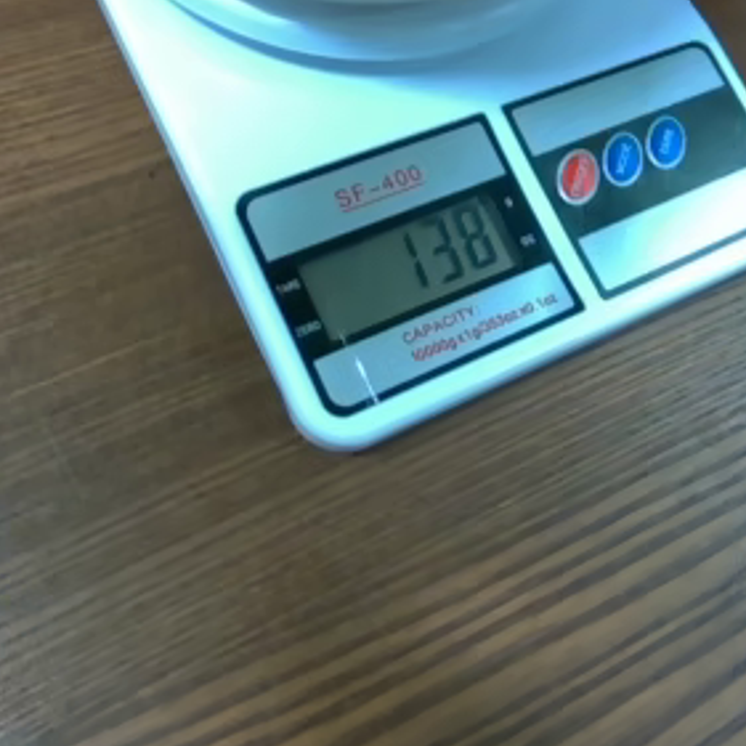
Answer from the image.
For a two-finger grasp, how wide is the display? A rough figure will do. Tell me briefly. Around 19 mm across.
